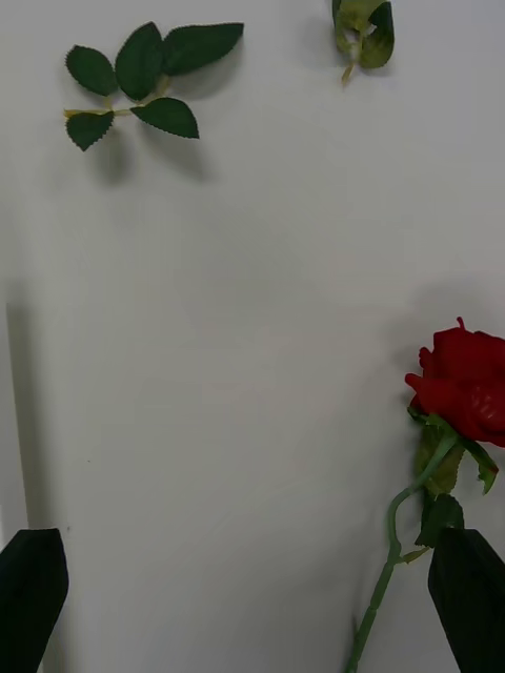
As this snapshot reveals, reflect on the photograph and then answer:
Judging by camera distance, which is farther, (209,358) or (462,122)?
(462,122)

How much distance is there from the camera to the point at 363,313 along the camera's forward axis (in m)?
0.28

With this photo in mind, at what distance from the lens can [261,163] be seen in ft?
0.94

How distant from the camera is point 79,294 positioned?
0.853 ft

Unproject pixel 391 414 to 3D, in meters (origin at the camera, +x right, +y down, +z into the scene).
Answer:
(0.095, 0.053, 0.277)

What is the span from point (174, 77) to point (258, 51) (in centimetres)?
6.6

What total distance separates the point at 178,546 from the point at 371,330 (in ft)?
0.61

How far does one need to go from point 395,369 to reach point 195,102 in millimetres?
232

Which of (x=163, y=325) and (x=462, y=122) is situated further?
(x=462, y=122)

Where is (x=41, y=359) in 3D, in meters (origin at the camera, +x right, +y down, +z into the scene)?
(-0.128, 0.014, 0.252)

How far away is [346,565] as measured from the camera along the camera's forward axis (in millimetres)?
262

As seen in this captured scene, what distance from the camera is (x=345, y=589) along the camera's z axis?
0.852ft

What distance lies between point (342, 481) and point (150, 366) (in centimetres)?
14.4

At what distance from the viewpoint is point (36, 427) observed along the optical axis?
9.73 inches

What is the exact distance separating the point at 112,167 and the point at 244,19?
0.498 ft

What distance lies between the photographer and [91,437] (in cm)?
25.1

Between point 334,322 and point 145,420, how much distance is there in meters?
0.14

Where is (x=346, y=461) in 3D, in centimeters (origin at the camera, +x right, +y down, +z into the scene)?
(6.3, 8.2, 27.0)

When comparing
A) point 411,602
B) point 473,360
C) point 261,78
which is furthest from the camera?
point 261,78

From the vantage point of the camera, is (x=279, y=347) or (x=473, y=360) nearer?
(x=473, y=360)

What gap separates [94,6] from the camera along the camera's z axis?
285 mm

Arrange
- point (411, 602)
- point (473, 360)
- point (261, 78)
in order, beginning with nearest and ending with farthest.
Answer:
point (473, 360)
point (411, 602)
point (261, 78)

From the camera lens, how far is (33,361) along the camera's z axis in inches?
9.90
